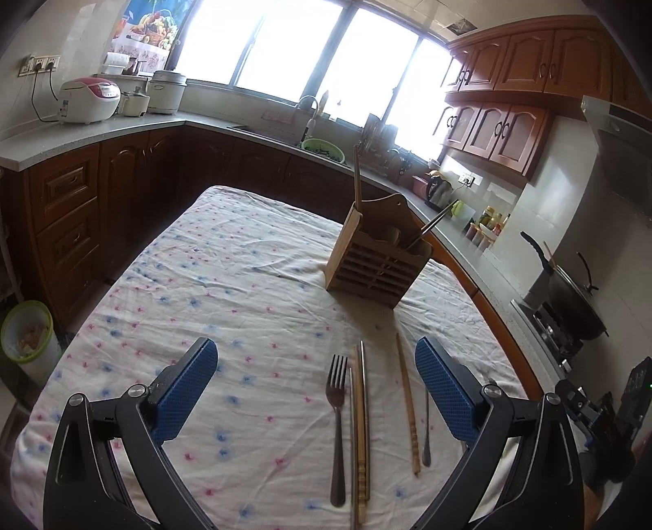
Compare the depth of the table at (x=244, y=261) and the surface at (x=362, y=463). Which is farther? table at (x=244, y=261)
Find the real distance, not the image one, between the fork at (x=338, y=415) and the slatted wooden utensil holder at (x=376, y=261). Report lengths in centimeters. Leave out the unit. 24.6
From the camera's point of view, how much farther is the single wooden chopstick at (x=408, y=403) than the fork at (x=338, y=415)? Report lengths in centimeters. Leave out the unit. 4.0
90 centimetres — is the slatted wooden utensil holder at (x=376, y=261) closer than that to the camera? yes
